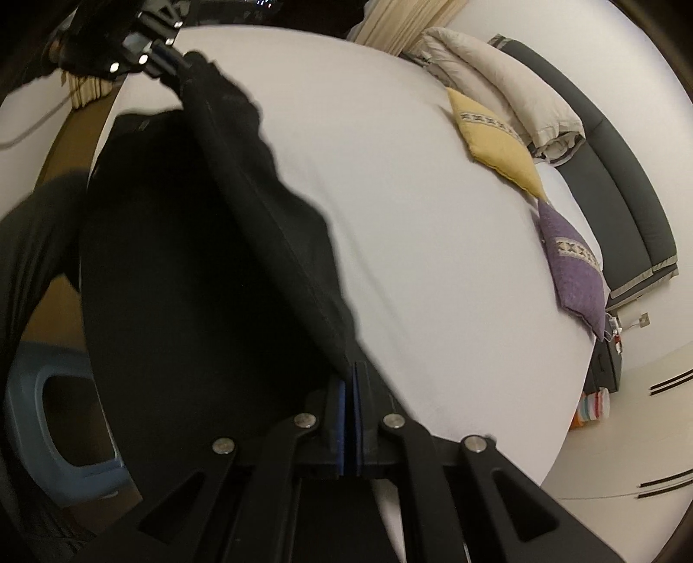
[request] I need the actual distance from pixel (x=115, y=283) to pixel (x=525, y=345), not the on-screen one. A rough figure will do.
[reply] 59 cm.
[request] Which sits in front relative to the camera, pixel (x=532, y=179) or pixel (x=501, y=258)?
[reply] Pixel (x=501, y=258).
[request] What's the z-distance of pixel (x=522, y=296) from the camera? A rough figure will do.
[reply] 47 cm.
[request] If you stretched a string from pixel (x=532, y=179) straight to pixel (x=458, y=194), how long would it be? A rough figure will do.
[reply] 47 cm.
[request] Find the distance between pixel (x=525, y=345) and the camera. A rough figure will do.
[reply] 42 cm.
